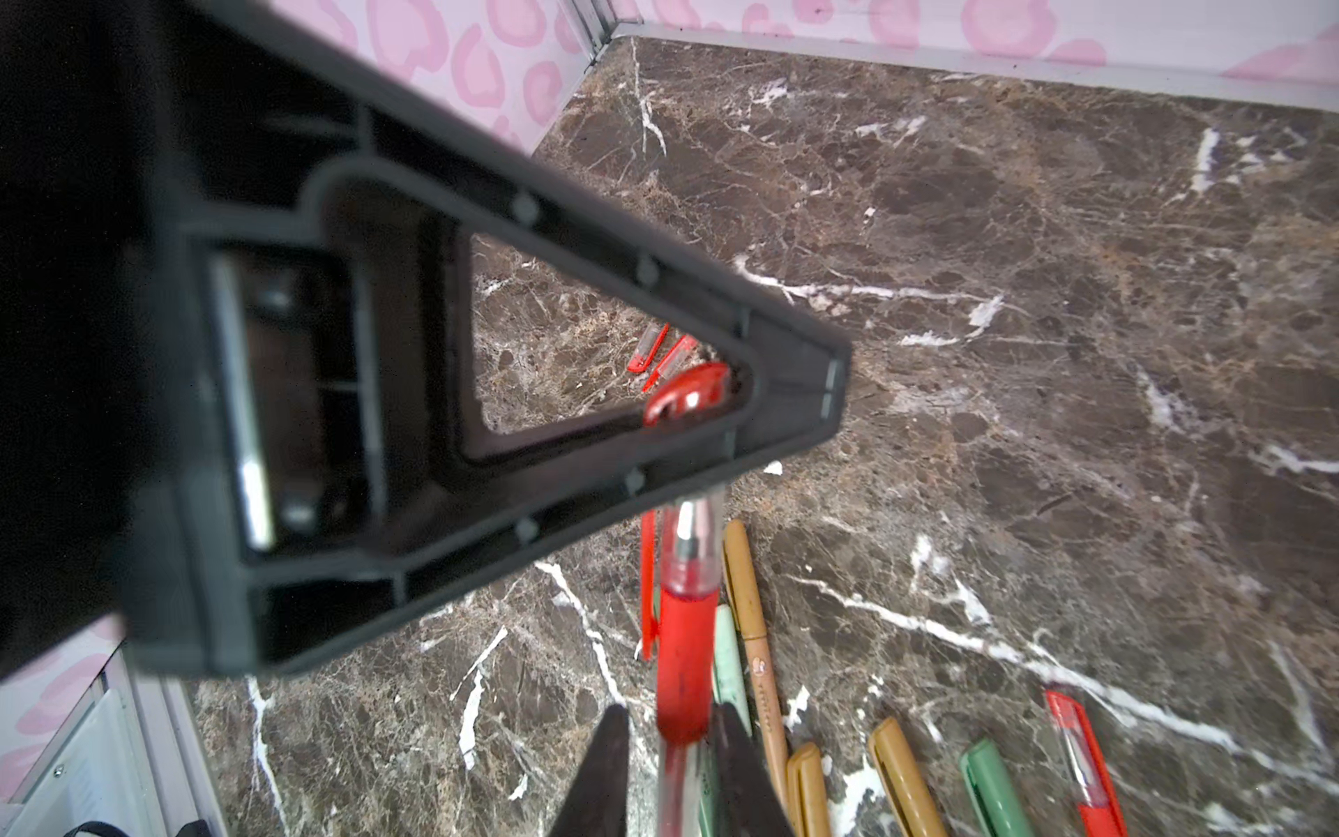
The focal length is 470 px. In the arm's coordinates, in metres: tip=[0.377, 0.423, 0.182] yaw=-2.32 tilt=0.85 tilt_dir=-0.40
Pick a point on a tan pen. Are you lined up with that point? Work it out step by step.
Tan pen: at (741, 582)
Going straight down, the gripper lands at: (666, 687)
Offset right in the image ≈ -0.020 m (measured in the arm's xy plane; from this camera angle, the point appears right of the landing spot)
Offset up in the image ≈ 0.021 m
Image right, in the arm's axes = (cos(yaw), sin(yaw)) = (cos(-2.32), sin(-2.32)) = (-0.681, -0.732)
Image up, in the arm's axes = (-sin(yaw), cos(yaw)) = (0.732, -0.681)
Move = offset right × image right + offset up × image up = -0.020 × (-0.681, -0.732) + 0.021 × (0.732, -0.681) = (0.029, 0.000) m
Target = tip + move = (0.377, 0.423) + (0.029, 0.000) = (0.406, 0.423) m
Length of the move = √(0.029² + 0.000²) = 0.029 m
Lined up (within 0.02 m)? 0.029 ≥ 0.02, so no
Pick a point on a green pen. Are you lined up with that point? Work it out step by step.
Green pen: at (997, 803)
Going straight down, the gripper lands at: (666, 687)
Offset right in the image ≈ 0.081 m
Offset up in the image ≈ -0.060 m
Image right, in the arm's axes = (cos(yaw), sin(yaw)) = (cos(-2.32), sin(-2.32)) = (-0.681, -0.732)
Image up, in the arm's axes = (-sin(yaw), cos(yaw)) = (0.732, -0.681)
Move = offset right × image right + offset up × image up = 0.081 × (-0.681, -0.732) + (-0.060) × (0.732, -0.681) = (-0.099, -0.018) m
Target = tip + move = (0.377, 0.423) + (-0.099, -0.018) = (0.278, 0.405) m
Length of the move = √((-0.099)² + (-0.018)²) = 0.101 m
Lined up (within 0.02 m)? 0.101 ≥ 0.02, so no
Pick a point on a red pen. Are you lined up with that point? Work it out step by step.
Red pen: at (1099, 809)
Going straight down, the gripper lands at: (666, 687)
Offset right in the image ≈ 0.115 m
Offset up in the image ≈ -0.058 m
Image right, in the arm's axes = (cos(yaw), sin(yaw)) = (cos(-2.32), sin(-2.32)) = (-0.681, -0.732)
Image up, in the arm's axes = (-sin(yaw), cos(yaw)) = (0.732, -0.681)
Move = offset right × image right + offset up × image up = 0.115 × (-0.681, -0.732) + (-0.058) × (0.732, -0.681) = (-0.121, -0.045) m
Target = tip + move = (0.377, 0.423) + (-0.121, -0.045) = (0.256, 0.378) m
Length of the move = √((-0.121)² + (-0.045)²) = 0.129 m
Lined up (within 0.02 m)? 0.129 ≥ 0.02, so no
